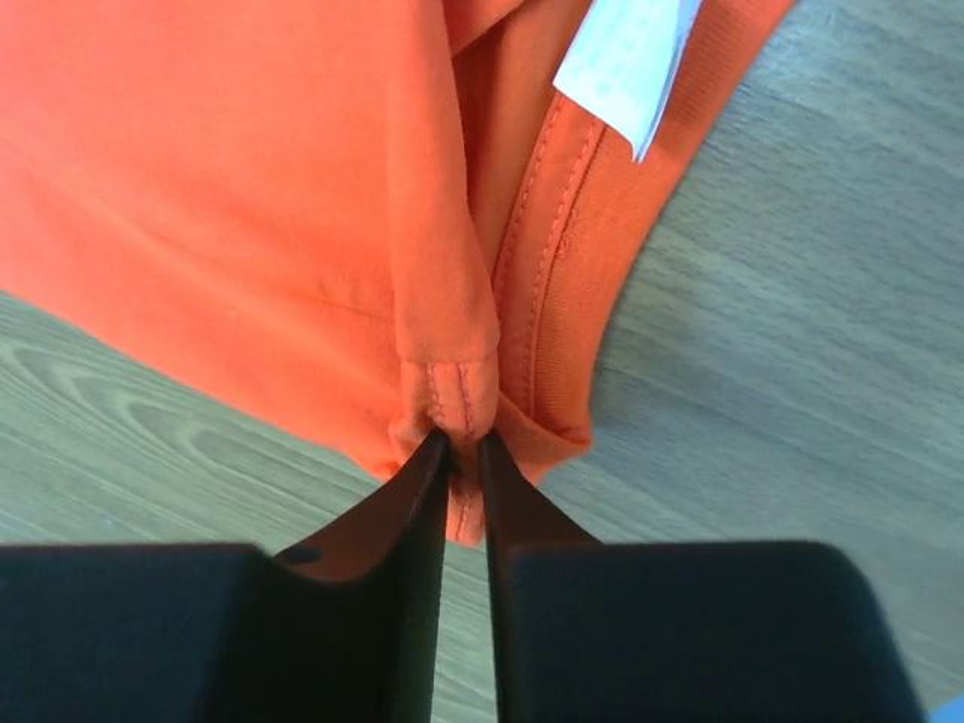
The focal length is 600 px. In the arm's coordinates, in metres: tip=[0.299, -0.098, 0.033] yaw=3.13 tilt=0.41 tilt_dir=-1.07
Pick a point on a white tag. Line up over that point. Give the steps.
White tag: at (618, 71)
Where the gripper would land: (464, 442)
Gap right in the picture ≈ 0.029 m
Gap up in the picture ≈ 0.084 m
Picture right, in the arm's axes = (cos(yaw), sin(yaw)) = (cos(3.13), sin(3.13)) = (-1.000, 0.012)
Picture up, in the arm's axes = (-sin(yaw), cos(yaw)) = (-0.012, -1.000)
Move = gap right · picture right + gap up · picture up = 0.029 · (-1.000, 0.012) + 0.084 · (-0.012, -1.000) = (-0.030, -0.084) m
Target = tip + move = (0.299, -0.098) + (-0.030, -0.084) = (0.269, -0.182) m
Length of the move = √((-0.030)² + (-0.084)²) = 0.089 m
Already lined up (within 0.02 m)? 0.089 ≥ 0.02, so no
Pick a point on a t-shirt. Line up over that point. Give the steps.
T-shirt: at (339, 211)
Where the gripper would land: (464, 442)
Gap right in the picture ≈ -0.032 m
Gap up in the picture ≈ 0.054 m
Picture right, in the arm's axes = (cos(yaw), sin(yaw)) = (cos(3.13), sin(3.13)) = (-1.000, 0.012)
Picture up, in the arm's axes = (-sin(yaw), cos(yaw)) = (-0.012, -1.000)
Move = gap right · picture right + gap up · picture up = -0.032 · (-1.000, 0.012) + 0.054 · (-0.012, -1.000) = (0.031, -0.054) m
Target = tip + move = (0.299, -0.098) + (0.031, -0.054) = (0.330, -0.152) m
Length of the move = √(0.031² + (-0.054)²) = 0.062 m
Already lined up (within 0.02 m)? 0.062 ≥ 0.02, so no
